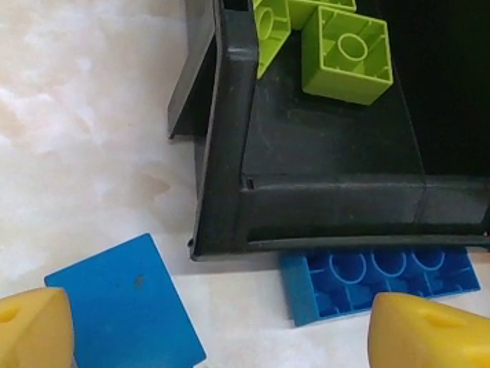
If the image were flipped top-to-bottom, would the blue lego near column 138, row 346 lie to the left or right of the lime green brick near column 346, row 53?
A: left
B: right
A
If the centre marker had to be moved to sit on the blue lego near column 138, row 346, should the marker go left or right?
A: left
B: right
A
In OpenGL-style texture coordinates with v = 0 at the bottom of the image, which has the smaller v, the lime green brick near column 346, row 53 or the blue lego near column 138, row 346?
A: the lime green brick
B: the blue lego
B
Plotting raw top-origin pixel (x, y) centers on a standard y-up chart, which point sits nearer the chart's top, the lime green brick near column 346, row 53 or the blue lego near column 138, row 346?
A: the blue lego
B: the lime green brick
A
Which way, right or left, should the robot turn its wrist to bring the lime green brick near column 346, row 53 to the middle of the picture?
A: right
B: left
A
